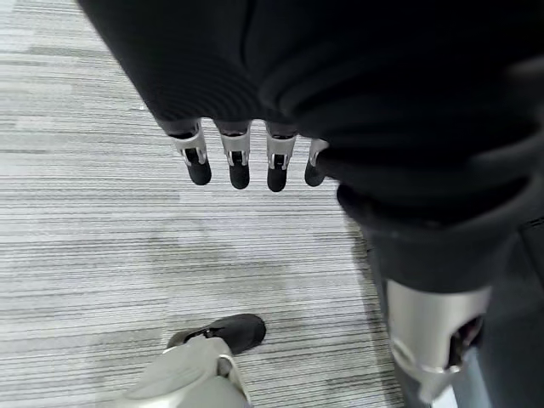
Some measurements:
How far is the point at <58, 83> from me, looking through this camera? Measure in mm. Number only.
669
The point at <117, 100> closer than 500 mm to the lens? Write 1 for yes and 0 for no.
0
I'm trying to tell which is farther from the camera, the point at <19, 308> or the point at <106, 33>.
point at <19, 308>
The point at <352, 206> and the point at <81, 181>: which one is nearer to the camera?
point at <352, 206>
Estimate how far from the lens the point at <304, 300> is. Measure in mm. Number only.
580
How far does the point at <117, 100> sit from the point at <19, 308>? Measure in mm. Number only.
508
